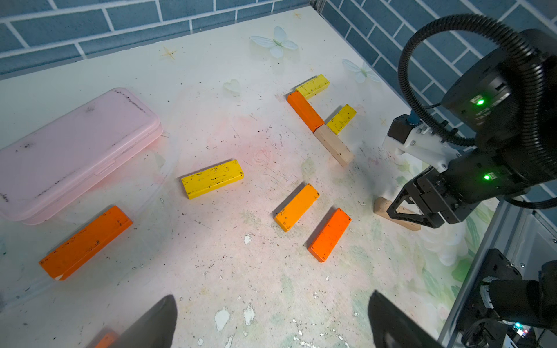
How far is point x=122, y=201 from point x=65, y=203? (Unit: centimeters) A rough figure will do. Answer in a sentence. The 3D distance between point x=122, y=201 and point x=65, y=203 comes to 6 centimeters.
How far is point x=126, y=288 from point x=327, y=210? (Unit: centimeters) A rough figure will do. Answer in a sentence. The 3D distance between point x=126, y=288 and point x=327, y=210 comes to 30 centimeters.
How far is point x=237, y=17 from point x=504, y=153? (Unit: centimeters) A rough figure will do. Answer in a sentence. The 3D distance between point x=237, y=17 and point x=504, y=153 comes to 56 centimeters.
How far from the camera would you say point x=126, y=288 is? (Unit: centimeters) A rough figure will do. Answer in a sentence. Relative to the camera, point x=126, y=288 sits at a depth of 24 centimeters.
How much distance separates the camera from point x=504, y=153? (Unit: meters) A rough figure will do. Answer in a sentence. Seen from the camera, point x=504, y=153 lies at a depth of 0.19 meters.
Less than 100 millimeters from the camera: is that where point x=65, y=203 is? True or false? False.
